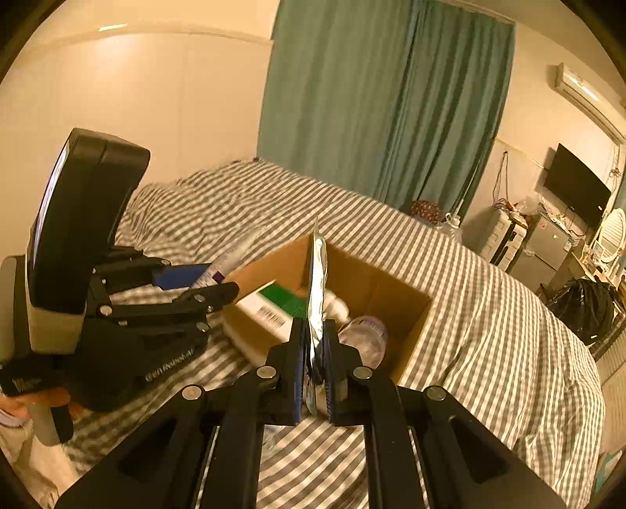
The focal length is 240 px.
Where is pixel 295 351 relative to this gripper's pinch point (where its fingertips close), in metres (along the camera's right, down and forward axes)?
(-0.008, -0.003, -0.042)

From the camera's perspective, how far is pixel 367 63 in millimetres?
1138

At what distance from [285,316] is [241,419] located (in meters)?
0.227

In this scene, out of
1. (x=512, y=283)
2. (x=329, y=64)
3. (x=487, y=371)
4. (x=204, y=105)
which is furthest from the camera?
(x=329, y=64)

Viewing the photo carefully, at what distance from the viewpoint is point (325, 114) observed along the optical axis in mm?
1142

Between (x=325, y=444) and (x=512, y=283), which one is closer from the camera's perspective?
(x=325, y=444)

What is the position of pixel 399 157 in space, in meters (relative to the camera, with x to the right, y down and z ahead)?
(0.835, -1.007, 2.067)

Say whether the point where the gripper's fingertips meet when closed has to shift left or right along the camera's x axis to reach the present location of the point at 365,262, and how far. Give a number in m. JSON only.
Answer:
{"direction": "right", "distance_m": 0.076}

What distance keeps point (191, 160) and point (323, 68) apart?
82.9cm

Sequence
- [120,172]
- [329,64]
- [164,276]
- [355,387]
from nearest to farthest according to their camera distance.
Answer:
1. [120,172]
2. [355,387]
3. [164,276]
4. [329,64]

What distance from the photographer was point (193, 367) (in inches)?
10.81

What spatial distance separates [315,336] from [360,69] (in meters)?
1.627

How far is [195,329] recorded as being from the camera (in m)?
0.116

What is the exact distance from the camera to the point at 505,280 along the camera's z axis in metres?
0.474

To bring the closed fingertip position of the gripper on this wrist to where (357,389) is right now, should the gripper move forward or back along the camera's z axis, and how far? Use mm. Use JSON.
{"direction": "back", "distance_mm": 57}

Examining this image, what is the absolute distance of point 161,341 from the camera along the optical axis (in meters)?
0.099

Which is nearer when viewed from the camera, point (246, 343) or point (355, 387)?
point (355, 387)

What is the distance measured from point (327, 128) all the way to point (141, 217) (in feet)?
3.681

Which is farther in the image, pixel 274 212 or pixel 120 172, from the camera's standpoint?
pixel 274 212

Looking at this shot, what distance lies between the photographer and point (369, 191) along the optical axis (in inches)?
87.36

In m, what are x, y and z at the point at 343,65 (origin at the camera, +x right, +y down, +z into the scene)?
(0.169, -1.090, 1.003)

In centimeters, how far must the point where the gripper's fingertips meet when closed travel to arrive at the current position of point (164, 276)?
11.5

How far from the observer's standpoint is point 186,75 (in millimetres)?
456

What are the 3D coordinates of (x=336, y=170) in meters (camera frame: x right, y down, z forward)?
(0.159, -0.620, 1.533)

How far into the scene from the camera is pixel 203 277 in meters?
0.172

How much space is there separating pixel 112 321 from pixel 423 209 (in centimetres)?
233.2
